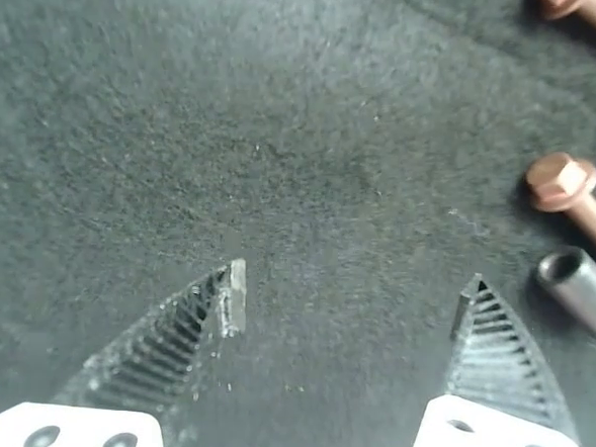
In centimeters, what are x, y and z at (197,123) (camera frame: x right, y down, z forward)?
(-2.8, -2.8, 12.6)

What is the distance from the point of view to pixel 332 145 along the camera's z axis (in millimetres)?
135

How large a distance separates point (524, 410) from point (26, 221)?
12.3 centimetres

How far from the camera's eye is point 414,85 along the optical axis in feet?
0.449

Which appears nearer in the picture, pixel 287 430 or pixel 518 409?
pixel 518 409

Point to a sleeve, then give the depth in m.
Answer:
(578, 287), 0.142 m

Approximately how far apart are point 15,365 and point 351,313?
9.5cm

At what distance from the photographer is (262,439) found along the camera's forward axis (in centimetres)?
14.6

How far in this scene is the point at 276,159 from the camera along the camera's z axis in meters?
0.132

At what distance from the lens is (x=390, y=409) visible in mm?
153

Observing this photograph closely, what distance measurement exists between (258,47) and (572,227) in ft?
0.379

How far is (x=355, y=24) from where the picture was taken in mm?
131

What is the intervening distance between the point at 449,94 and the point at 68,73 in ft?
0.355

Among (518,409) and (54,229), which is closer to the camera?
(518,409)

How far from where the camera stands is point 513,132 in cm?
14.6

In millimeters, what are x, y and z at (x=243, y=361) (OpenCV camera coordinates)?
(-17, 42, 140)

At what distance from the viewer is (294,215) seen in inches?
5.35
